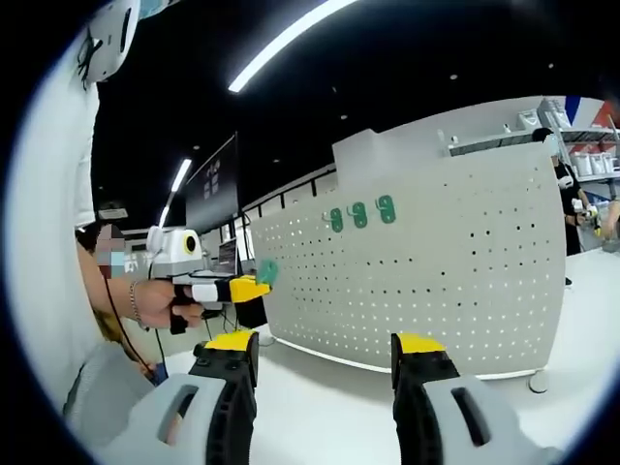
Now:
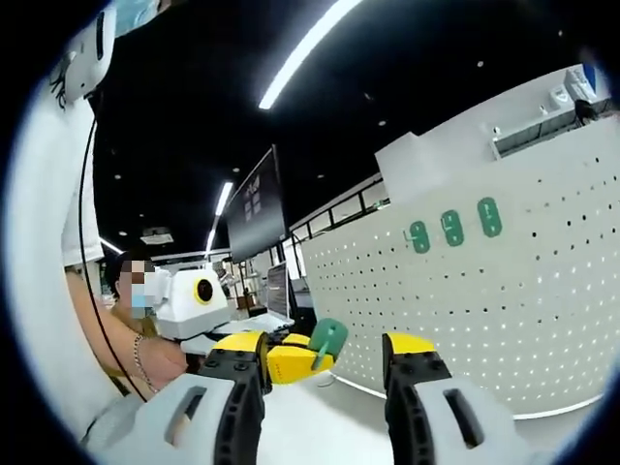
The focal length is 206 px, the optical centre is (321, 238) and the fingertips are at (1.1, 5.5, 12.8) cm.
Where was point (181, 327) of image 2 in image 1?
[174, 267]
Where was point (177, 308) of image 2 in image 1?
[172, 254]
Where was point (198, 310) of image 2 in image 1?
[185, 257]
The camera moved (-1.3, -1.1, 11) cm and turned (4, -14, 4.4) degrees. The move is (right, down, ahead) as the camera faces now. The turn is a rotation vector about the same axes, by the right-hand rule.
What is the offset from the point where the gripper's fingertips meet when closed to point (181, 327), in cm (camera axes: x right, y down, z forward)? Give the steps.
Match in image 1: (174, 267)
Lens distortion: too large to triangulate
Depth ≈ 14.1 cm
Right of the camera ≈ -12.7 cm
Down from the camera ≈ 8.1 cm
Offset = (right, down, depth) − fingertips = (-12.7, 8.1, 14.1) − (1.1, 5.5, 12.8) = (-13.8, 2.6, 1.3) cm
Between the fingers? no
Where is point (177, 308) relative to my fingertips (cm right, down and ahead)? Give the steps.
Match in image 1: (172, 254)
Lens distortion: too large to triangulate
Depth ≈ 14.5 cm
Right of the camera ≈ -13.1 cm
Down from the camera ≈ 6.4 cm
Offset = (right, down, depth) − fingertips = (-13.1, 6.4, 14.5) − (1.1, 5.5, 12.8) = (-14.2, 0.9, 1.7) cm
Between the fingers? no
